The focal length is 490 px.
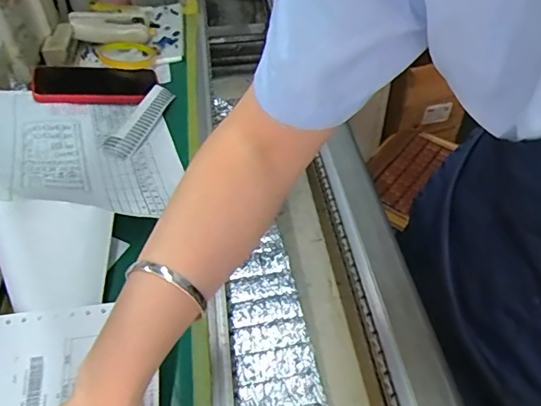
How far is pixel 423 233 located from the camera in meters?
0.51

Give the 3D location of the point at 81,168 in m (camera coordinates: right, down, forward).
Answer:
(-0.211, -0.039, 0.545)

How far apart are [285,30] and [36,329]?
0.31 m

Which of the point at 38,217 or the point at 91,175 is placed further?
the point at 91,175

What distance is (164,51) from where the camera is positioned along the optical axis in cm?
75.0

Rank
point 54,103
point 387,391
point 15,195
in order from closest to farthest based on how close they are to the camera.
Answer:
1. point 387,391
2. point 15,195
3. point 54,103

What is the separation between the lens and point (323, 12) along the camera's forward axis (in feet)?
0.80

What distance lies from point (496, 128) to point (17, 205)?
38.7 cm

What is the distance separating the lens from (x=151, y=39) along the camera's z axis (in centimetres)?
77.6

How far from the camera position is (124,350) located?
295 mm

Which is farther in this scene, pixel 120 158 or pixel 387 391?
pixel 120 158

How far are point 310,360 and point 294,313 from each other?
5.8 cm

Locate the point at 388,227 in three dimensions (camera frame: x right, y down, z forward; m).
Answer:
(0.123, 0.026, 0.514)

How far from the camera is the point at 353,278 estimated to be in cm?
48.4

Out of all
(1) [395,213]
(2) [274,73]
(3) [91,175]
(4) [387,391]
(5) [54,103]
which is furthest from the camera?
(1) [395,213]

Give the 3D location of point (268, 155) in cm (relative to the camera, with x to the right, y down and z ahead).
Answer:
(-0.2, -3.2, 32.9)

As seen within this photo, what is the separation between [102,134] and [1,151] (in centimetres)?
11.6

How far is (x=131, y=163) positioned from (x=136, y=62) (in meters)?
0.22

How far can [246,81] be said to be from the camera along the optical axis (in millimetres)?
947

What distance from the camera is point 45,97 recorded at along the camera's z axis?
62.2cm

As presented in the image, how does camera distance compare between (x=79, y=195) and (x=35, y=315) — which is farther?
(x=79, y=195)

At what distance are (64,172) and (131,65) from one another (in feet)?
0.81

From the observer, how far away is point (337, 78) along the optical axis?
267 mm
